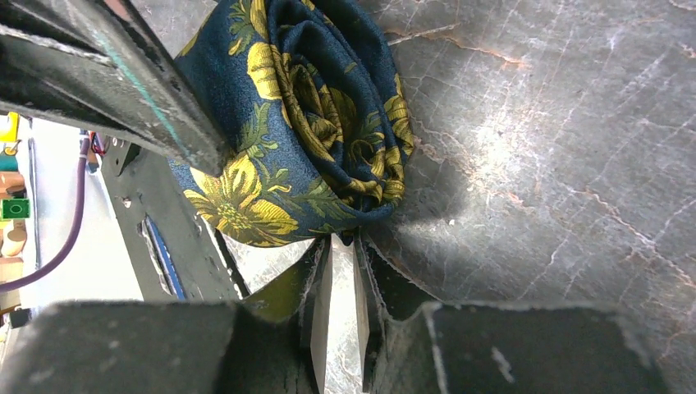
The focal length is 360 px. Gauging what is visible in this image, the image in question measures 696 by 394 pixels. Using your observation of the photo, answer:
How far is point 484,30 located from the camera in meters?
0.121

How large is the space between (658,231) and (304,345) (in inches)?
3.81

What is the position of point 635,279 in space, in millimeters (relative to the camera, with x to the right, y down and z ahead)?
(79, 22, 96)

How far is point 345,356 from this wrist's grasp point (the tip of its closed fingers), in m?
0.056

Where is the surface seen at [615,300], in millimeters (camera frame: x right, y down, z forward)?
(76, 29, 98)

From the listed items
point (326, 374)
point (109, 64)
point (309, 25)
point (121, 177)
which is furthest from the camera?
point (121, 177)

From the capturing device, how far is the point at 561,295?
10.7cm

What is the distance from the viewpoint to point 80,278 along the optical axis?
16.09 inches

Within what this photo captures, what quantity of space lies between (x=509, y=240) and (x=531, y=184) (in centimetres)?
1.9

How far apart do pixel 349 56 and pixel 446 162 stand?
0.051 meters

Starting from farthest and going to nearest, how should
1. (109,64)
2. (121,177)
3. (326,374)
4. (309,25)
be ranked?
(121,177) > (326,374) > (309,25) > (109,64)

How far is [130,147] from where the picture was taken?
29.6 centimetres

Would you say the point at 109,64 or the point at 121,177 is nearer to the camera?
the point at 109,64

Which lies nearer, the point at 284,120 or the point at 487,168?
the point at 284,120

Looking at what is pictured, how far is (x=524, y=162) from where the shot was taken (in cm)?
11.3

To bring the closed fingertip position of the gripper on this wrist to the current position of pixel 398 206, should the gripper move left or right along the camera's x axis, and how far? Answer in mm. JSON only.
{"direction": "right", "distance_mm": 22}

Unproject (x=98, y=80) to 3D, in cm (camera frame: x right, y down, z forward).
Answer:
(-6.5, -3.1, 9.3)

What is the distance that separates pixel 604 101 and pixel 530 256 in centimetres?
5.0

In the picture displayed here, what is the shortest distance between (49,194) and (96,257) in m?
0.218

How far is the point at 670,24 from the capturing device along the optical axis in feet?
0.300

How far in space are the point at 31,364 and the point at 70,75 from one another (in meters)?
0.092

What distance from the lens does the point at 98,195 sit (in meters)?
0.370

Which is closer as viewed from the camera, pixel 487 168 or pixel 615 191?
pixel 615 191

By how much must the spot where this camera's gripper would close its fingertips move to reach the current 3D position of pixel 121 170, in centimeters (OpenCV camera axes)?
(-19.8, -4.2, 16.3)

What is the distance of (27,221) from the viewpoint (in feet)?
1.871

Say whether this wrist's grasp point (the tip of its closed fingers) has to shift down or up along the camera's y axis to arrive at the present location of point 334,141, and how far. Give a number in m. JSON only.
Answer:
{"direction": "up", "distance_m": 0.035}

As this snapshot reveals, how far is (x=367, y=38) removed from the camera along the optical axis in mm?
133
